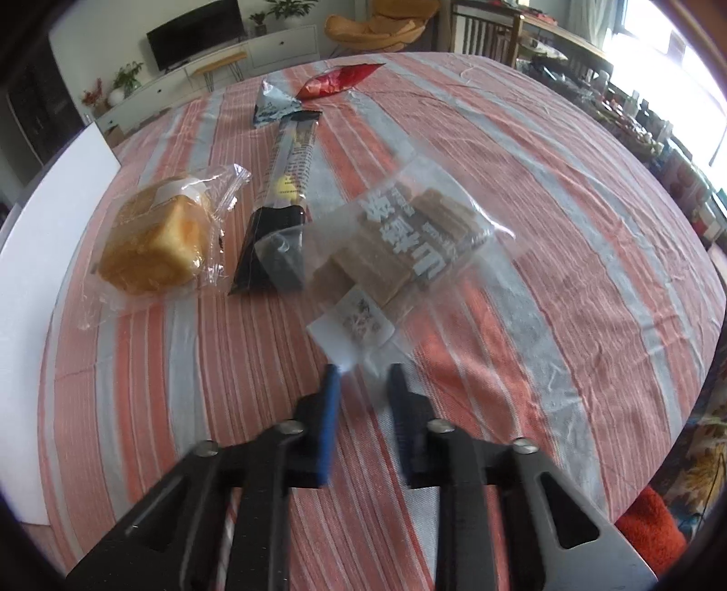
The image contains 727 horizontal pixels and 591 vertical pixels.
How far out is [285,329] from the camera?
142 millimetres

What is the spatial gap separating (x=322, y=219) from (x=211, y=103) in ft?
1.281

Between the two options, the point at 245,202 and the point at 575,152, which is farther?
the point at 575,152

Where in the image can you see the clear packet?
[400, 246]

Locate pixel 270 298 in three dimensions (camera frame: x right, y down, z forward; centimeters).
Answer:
(-5.0, -0.1, 15.1)

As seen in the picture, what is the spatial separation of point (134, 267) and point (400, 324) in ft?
0.532

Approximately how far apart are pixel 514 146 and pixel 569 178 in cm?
6.4

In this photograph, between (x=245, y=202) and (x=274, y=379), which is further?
(x=245, y=202)

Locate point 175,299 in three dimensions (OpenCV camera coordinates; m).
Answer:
(-0.121, -0.001, 0.156)

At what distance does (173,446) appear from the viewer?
113 mm

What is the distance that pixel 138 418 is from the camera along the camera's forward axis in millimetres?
119

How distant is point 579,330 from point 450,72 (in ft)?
1.471

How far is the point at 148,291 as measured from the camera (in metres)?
0.148

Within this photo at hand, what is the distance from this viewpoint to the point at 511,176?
193 mm

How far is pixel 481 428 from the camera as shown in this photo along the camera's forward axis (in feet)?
0.370

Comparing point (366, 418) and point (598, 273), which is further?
point (598, 273)

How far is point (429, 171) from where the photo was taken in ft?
0.638

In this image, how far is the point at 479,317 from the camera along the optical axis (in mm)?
139
